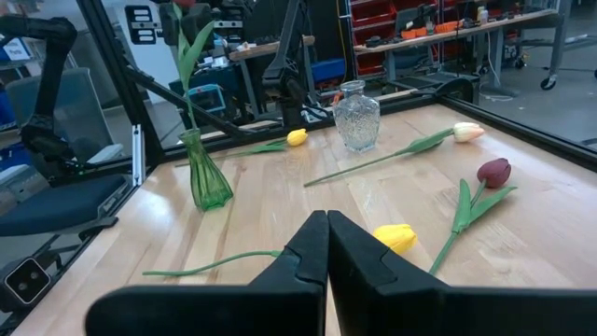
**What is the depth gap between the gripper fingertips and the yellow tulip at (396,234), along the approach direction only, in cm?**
Looks like 16.7 centimetres.

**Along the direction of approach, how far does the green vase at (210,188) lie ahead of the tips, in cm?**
It's 35.7 centimetres.

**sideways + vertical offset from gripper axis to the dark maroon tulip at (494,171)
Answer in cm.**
The sideways and vertical offset from the gripper's axis to the dark maroon tulip at (494,171) is 24.1 centimetres to the right and 8.2 centimetres down.

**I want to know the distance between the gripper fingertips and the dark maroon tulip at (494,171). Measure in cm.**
About 36.8 centimetres from the dark maroon tulip at (494,171).

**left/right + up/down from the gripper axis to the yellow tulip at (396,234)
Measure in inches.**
In the gripper's frame, pointing the fingers straight at the yellow tulip at (396,234) calls for a shift of 3.5 inches to the right and 4.5 inches down.

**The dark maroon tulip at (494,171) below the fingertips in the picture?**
No.

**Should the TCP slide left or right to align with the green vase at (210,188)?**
I'm going with left.

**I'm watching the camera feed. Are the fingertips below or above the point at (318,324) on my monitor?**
In the image, the fingertips are above the point at (318,324).

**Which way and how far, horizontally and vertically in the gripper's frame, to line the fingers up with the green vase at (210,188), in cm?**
The alignment correction needed for the green vase at (210,188) in the end effector's frame is 15.8 centimetres to the left and 14.7 centimetres down.

